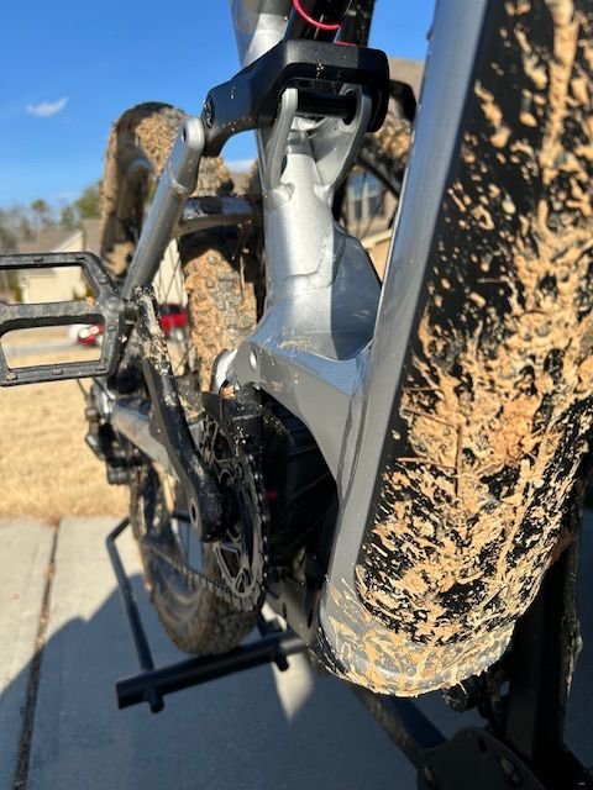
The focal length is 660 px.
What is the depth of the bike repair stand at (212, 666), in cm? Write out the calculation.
Edges: (134, 646), (304, 646)
True size ≈ 16.2 cm
Apparent size = 304 - 134 = 170 px
Depth = focal length * true size / apparent size = 660 * 16.2 / 170 = 62.9 cm
